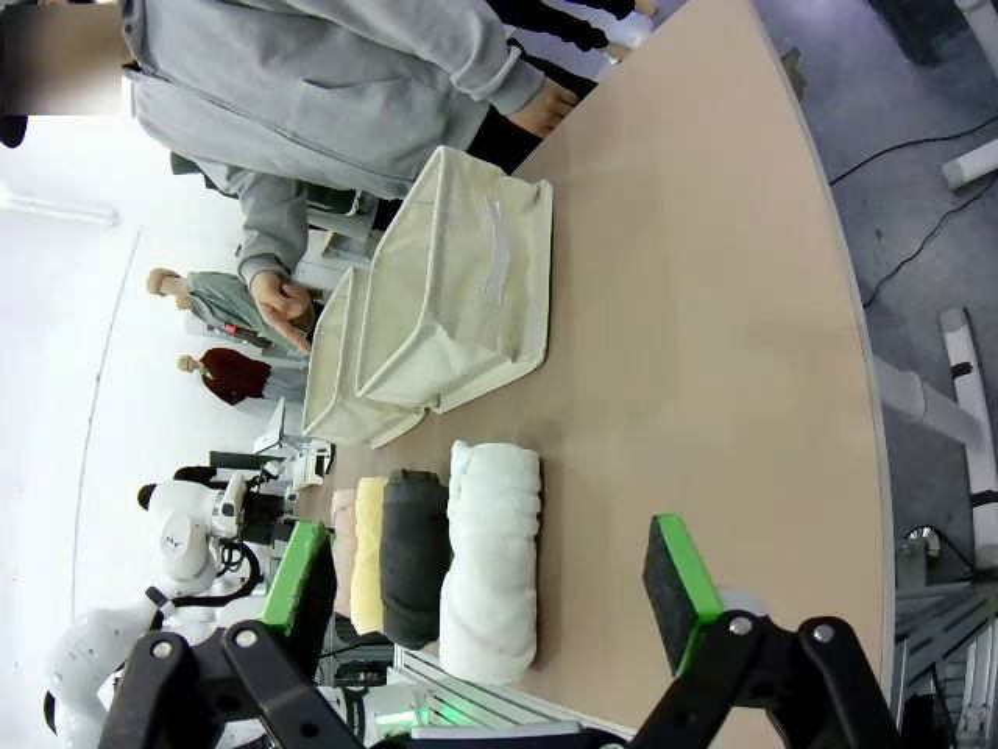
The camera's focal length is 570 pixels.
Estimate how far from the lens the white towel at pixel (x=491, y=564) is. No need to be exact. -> Looks like 18in.
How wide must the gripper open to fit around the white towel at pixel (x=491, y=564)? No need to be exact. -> 3in or so.
